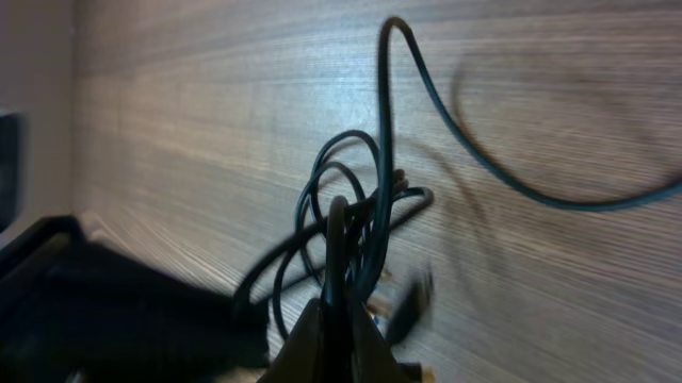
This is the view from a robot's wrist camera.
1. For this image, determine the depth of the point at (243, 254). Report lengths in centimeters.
41.0 cm
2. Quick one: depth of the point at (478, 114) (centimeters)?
24.2 cm
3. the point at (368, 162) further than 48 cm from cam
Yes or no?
no
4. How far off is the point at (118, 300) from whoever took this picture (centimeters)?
12.0 cm
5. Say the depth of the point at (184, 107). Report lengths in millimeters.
474 mm
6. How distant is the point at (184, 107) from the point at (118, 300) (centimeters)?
40.8 cm
